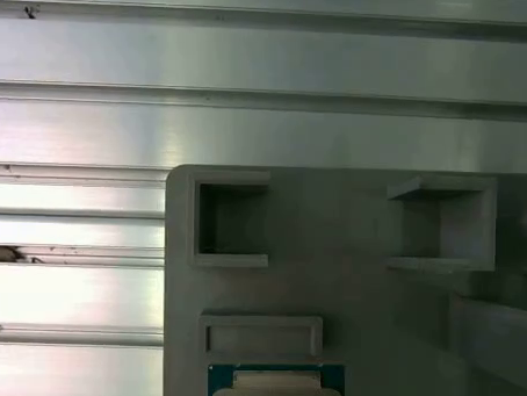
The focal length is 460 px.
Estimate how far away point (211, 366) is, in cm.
15.4
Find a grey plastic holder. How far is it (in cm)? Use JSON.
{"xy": [449, 211], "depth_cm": 21.3}
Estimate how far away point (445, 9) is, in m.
0.227
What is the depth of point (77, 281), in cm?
22.8
